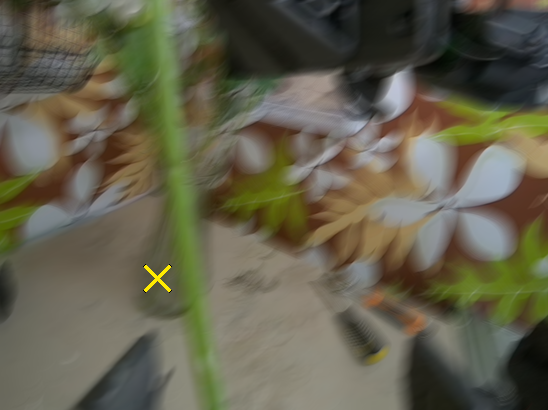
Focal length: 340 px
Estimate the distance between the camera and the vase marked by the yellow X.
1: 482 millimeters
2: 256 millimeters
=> 1: 482 millimeters
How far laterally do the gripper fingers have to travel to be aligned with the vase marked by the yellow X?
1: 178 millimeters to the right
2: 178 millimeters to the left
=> 2: 178 millimeters to the left
